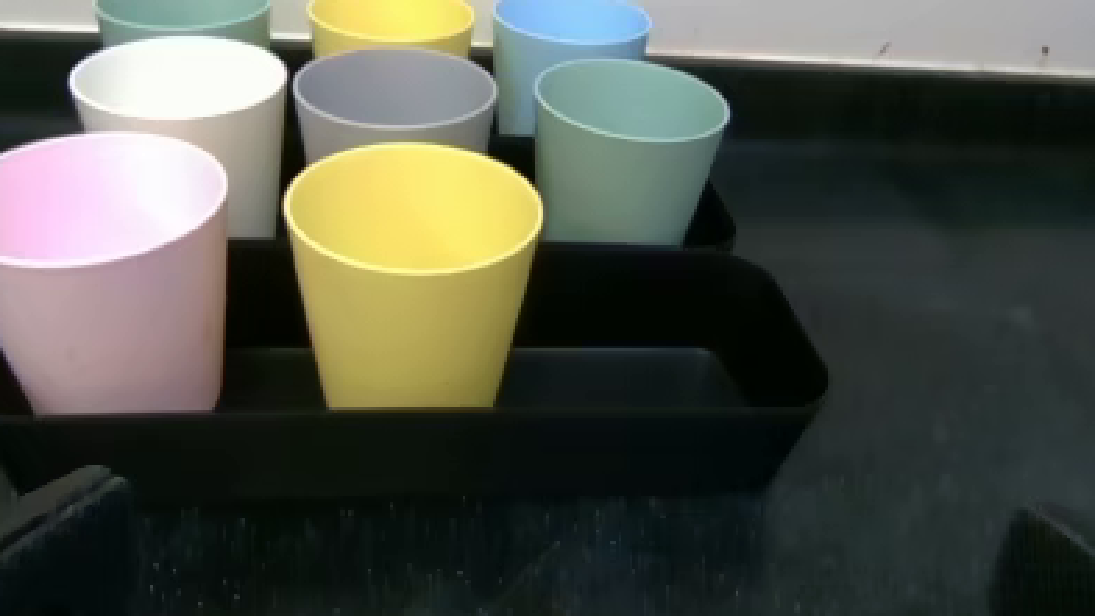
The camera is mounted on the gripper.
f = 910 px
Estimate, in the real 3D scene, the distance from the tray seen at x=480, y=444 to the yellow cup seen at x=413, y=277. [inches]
2.4 inches

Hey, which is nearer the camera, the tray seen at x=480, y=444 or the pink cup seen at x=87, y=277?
The pink cup

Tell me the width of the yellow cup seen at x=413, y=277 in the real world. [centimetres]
6.6 centimetres

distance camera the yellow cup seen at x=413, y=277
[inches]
9.5 inches

